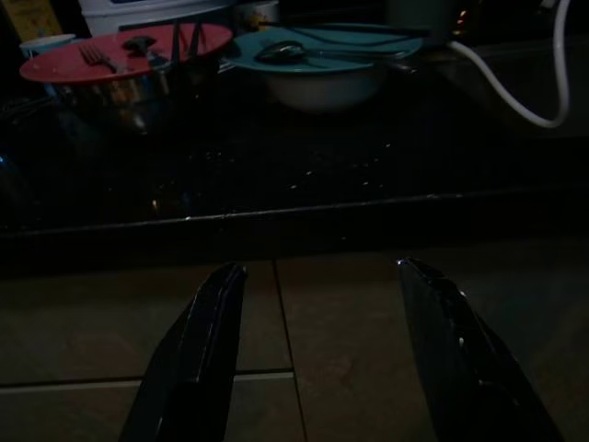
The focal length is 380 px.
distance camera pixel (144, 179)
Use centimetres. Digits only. 33.3
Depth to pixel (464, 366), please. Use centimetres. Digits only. 7.0
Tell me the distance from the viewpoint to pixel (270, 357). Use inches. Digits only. 16.9
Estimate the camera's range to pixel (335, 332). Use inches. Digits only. 15.7
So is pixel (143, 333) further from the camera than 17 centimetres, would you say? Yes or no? Yes.
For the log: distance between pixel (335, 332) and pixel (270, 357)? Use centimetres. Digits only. 8.7
